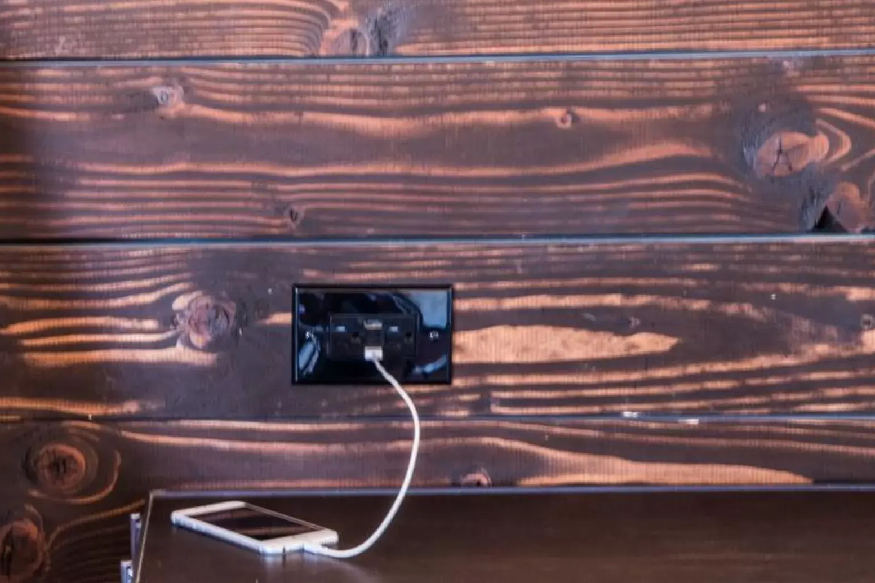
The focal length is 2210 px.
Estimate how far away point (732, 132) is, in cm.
153.9
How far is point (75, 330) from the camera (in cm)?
158.5
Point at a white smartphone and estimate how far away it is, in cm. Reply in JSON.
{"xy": [254, 526], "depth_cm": 149.0}
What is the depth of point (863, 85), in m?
1.53
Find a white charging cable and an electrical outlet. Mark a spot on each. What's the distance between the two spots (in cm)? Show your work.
White charging cable: pixel (404, 479), depth: about 157.5 cm
Electrical outlet: pixel (372, 330), depth: about 157.0 cm
Gap across the image: about 10.8 cm
Depth gap = 157.5 - 157.0 = 0.5 cm
Distance = sqrt(gap across the image^2 + depth gap^2) = sqrt(10.8^2 + 0.5^2) = 10.8 cm
